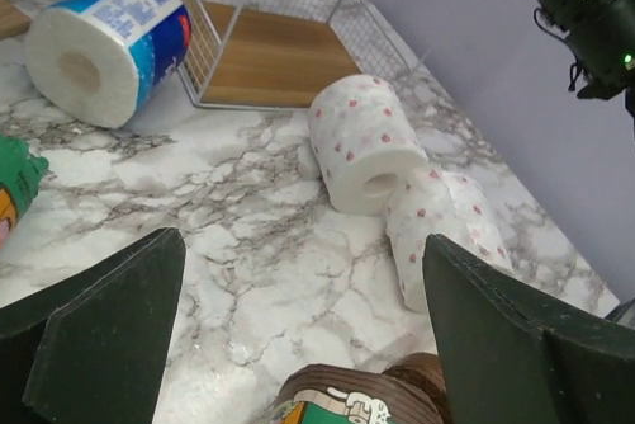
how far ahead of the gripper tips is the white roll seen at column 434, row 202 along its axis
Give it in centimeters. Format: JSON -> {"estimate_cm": 22.3}
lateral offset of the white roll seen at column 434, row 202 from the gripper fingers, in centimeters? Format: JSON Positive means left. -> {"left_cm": -12.3}
